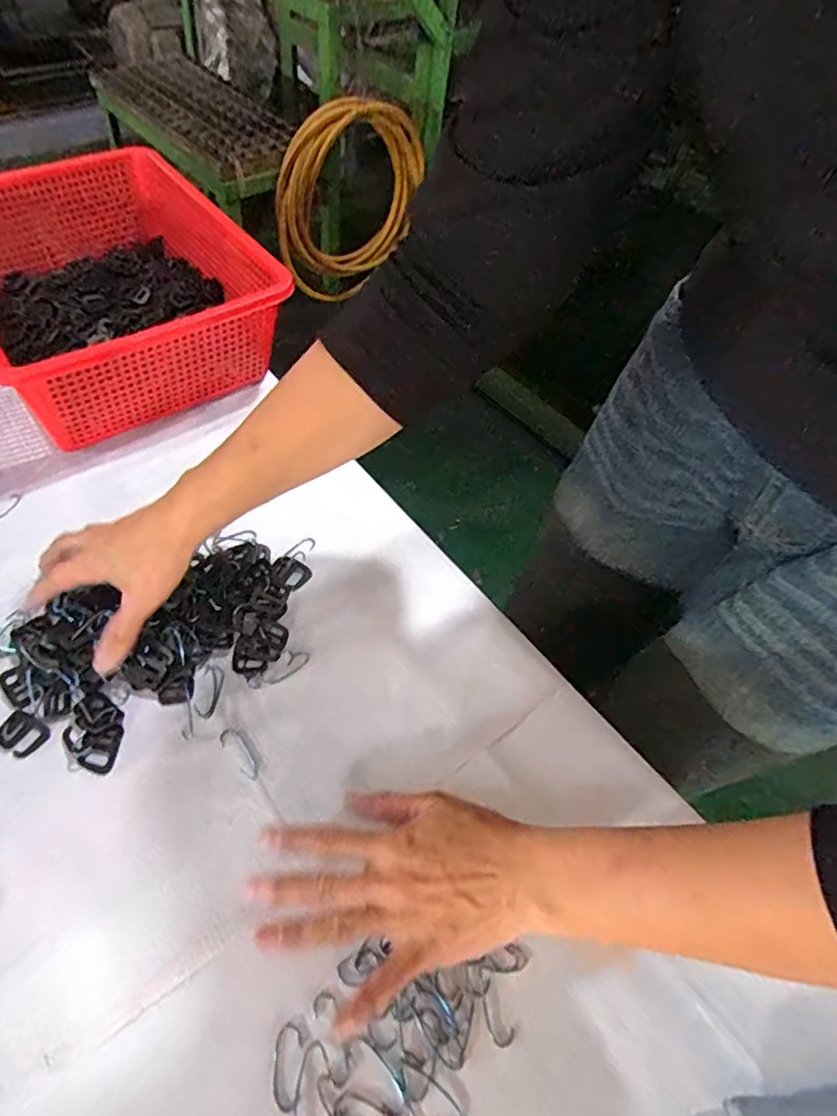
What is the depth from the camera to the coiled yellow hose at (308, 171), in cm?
130.4
